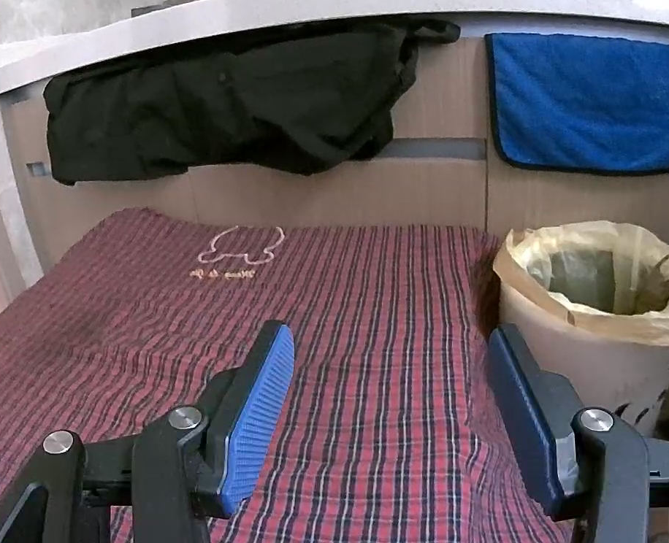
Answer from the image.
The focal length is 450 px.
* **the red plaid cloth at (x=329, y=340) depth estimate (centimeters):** 41.9
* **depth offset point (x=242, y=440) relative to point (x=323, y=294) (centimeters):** -40.4
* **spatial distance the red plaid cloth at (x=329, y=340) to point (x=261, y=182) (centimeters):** 31.1
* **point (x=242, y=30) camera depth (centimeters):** 51.5
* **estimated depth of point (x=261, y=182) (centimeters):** 64.1
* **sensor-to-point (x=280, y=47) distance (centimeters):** 52.1
